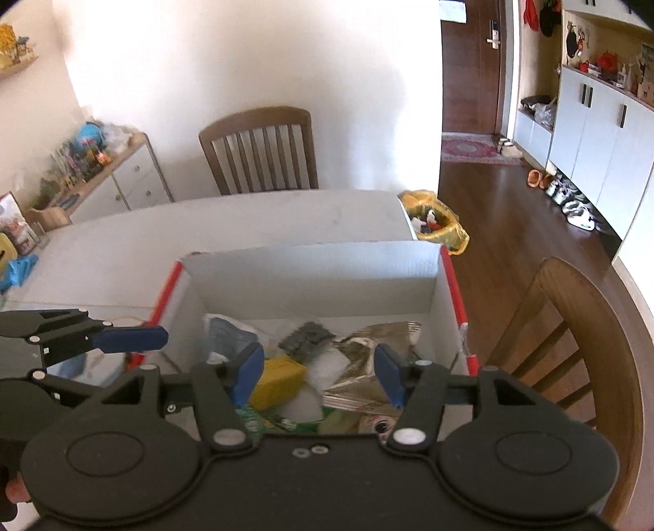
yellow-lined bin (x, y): 433,221
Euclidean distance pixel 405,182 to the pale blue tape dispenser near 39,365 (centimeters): No pale blue tape dispenser visible
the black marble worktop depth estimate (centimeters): Not in the image
